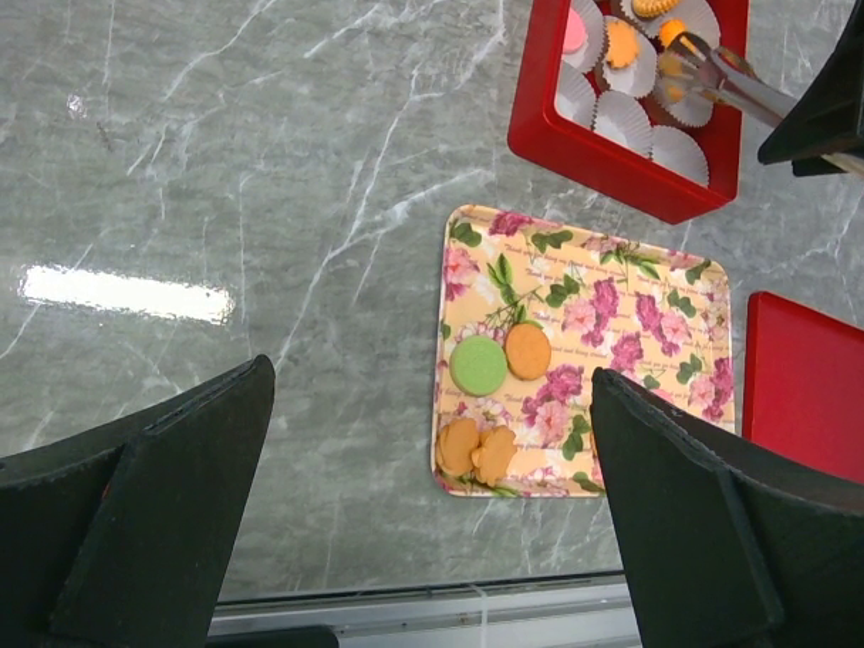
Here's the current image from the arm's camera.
Report the distance the red box at x=544, y=137 lies ahead of the fingertips along the gripper's heading.
29.7 centimetres
Give the along-axis distance from the fingertip plane to the floral tray at x=640, y=310.
23.3 centimetres
Do I correct left or right to get aligned with the green cookie at x=478, y=367?
right
Which side of the fingers is the floral tray at x=640, y=310 on, and how far over?
16.8 centimetres to the right
In the direction the gripper is pointing, how far off is the green cookie at x=478, y=367?
14.8 centimetres
For alignment with the red box at x=544, y=137, what lateral step should the arm take?
7.3 centimetres to the right
